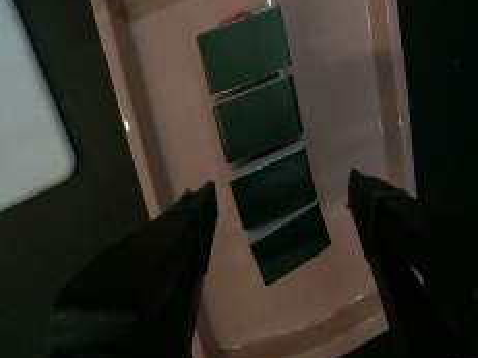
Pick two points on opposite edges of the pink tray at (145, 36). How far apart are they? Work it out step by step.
Real size ≈ 15.7 cm
Opposite edges: (131, 148), (406, 113)
Size in pixels = √((406 - 131)² + (148 - 113)²) = 277 px
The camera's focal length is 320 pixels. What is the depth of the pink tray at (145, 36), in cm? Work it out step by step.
Distance from the camera = focal length × real size / size in pixels = 320 × 15.7 / 277 = 18.1 cm
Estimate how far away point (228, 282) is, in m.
0.204
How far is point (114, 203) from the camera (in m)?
0.187
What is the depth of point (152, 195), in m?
0.180
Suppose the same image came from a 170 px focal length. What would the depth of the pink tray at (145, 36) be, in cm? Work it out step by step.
Distance from the camera = focal length × real size / size in pixels = 170 × 15.7 / 277 = 9.6 cm
